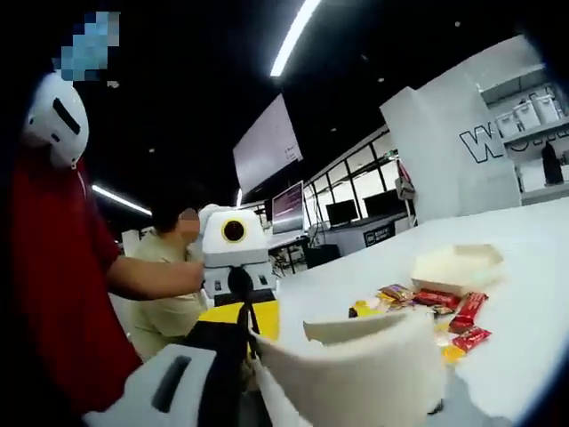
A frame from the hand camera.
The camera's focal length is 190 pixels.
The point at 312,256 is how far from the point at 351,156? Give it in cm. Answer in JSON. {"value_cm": 268.7}
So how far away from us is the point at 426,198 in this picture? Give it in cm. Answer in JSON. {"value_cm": 214.4}
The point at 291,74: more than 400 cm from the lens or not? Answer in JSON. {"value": false}
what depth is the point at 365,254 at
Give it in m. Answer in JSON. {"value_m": 0.708}
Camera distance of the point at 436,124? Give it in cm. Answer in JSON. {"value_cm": 174.6}
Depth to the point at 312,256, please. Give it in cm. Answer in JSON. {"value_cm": 277.0}
